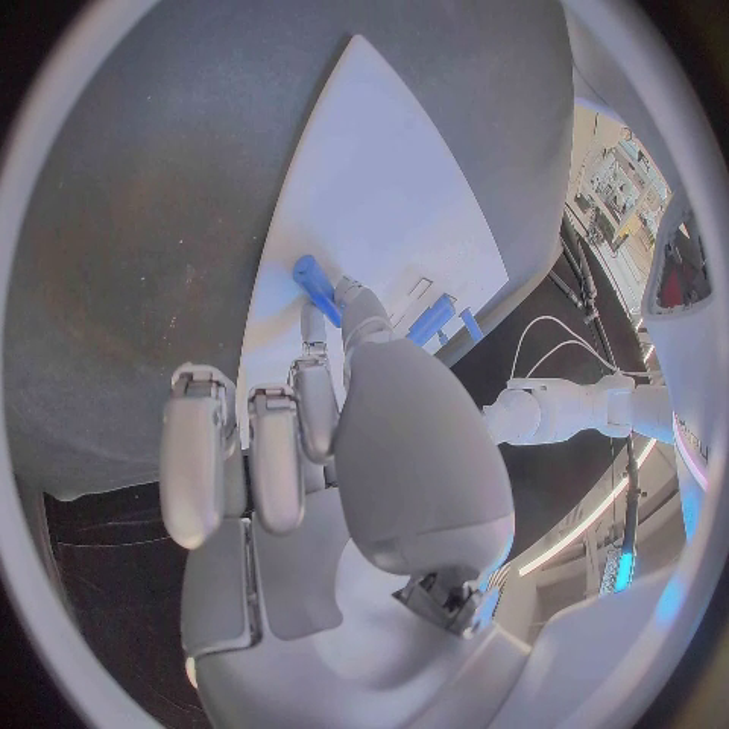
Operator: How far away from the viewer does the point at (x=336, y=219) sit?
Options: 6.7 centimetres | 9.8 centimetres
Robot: 9.8 centimetres
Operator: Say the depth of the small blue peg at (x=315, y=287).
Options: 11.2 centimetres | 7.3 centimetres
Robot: 11.2 centimetres
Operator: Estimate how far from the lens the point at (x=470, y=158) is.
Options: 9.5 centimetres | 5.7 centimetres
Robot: 9.5 centimetres
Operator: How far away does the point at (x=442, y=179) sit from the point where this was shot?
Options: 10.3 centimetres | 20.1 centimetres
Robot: 10.3 centimetres
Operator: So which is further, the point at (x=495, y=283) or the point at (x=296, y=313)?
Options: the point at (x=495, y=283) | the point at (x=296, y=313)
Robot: the point at (x=495, y=283)
